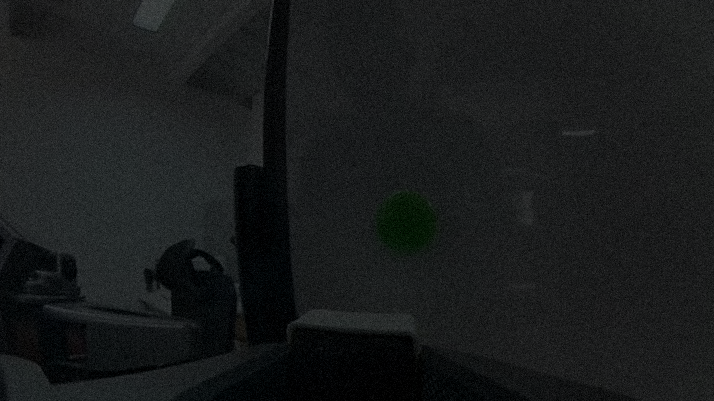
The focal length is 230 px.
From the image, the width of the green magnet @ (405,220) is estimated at thirty-one millimetres.
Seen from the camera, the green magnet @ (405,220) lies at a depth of one hundred fifteen millimetres.
